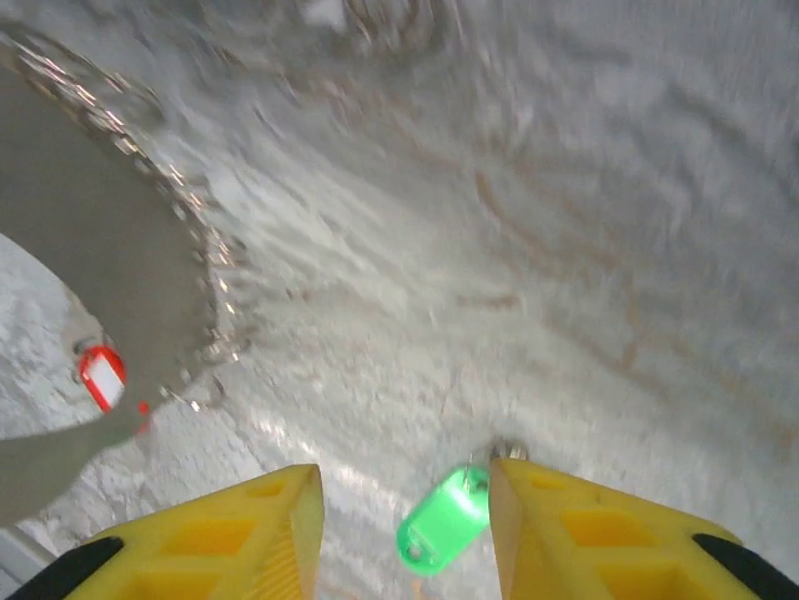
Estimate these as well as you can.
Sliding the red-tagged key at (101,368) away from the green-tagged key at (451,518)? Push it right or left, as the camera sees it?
left

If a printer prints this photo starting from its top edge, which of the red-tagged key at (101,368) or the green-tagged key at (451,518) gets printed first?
the red-tagged key

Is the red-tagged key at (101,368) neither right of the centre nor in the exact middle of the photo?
yes

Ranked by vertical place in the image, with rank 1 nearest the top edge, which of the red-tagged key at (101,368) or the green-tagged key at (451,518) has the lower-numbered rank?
the red-tagged key

